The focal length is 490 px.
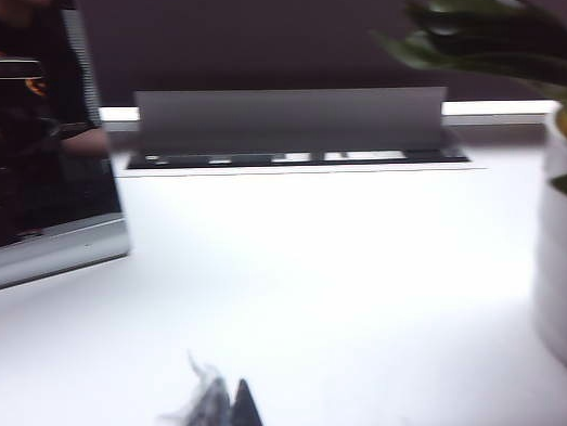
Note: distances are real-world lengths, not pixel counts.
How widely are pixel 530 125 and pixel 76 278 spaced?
562mm

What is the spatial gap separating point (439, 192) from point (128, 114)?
0.371 meters

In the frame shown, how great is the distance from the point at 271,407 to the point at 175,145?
0.380 m

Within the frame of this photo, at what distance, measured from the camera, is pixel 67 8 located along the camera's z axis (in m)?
0.318

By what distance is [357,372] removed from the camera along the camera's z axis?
29.1 cm

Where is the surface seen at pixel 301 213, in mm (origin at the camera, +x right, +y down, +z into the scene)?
(17, 0, 445)

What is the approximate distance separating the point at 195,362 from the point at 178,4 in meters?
0.404

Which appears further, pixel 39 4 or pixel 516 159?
pixel 516 159

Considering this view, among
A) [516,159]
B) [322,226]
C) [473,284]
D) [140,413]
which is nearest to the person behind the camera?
[140,413]

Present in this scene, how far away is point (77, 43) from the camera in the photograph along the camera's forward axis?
1.073ft

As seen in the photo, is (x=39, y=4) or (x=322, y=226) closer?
(x=39, y=4)

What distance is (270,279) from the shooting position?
14.29 inches

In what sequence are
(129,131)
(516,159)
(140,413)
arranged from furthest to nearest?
(129,131), (516,159), (140,413)

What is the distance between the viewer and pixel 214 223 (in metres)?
0.427

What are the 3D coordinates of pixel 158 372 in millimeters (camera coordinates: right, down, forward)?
(-73, 93, 289)

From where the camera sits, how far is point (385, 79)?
0.591 m

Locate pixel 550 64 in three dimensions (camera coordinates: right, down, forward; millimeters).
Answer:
(98, -54, 181)

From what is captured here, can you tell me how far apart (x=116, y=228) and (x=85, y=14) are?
0.969 feet

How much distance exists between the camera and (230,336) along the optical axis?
314 millimetres

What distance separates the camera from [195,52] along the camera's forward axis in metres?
0.562

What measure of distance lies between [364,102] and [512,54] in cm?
39.0

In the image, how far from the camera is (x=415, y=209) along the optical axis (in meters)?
0.450

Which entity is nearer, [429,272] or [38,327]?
[38,327]
